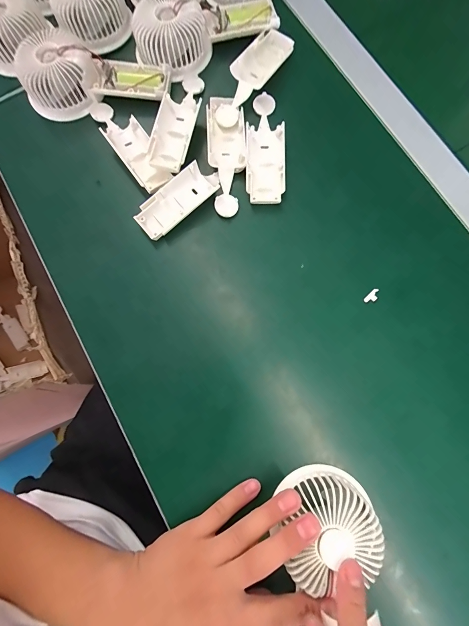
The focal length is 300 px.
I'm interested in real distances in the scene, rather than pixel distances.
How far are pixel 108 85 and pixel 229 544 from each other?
1.484 feet

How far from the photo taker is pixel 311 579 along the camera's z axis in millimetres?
220

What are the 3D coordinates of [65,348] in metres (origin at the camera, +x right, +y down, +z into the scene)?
(-0.256, 0.054, 0.458)

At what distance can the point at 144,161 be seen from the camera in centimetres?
32.2

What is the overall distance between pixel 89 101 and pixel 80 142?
0.144ft

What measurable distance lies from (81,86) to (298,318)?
1.196 feet

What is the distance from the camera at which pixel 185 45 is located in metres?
0.328

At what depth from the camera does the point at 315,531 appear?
217 mm

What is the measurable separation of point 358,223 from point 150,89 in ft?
0.912

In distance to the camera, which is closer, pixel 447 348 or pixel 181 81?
pixel 181 81

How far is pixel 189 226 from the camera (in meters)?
0.318

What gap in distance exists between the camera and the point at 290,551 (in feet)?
0.703

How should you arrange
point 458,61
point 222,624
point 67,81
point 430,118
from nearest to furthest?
point 222,624, point 67,81, point 458,61, point 430,118

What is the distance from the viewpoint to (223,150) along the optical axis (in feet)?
1.053

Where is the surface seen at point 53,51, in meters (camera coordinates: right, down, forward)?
(-0.182, -0.262, 0.304)

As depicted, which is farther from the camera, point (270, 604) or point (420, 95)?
point (420, 95)

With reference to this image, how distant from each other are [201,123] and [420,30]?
41.9 cm

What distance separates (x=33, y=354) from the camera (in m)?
0.789

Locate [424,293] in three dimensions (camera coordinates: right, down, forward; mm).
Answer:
(250, -26, 399)

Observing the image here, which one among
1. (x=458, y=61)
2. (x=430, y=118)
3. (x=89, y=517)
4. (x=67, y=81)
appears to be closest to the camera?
(x=67, y=81)

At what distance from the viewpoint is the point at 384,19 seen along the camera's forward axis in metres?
0.439

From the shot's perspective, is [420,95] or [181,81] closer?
[181,81]

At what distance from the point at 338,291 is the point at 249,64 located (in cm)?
28.3
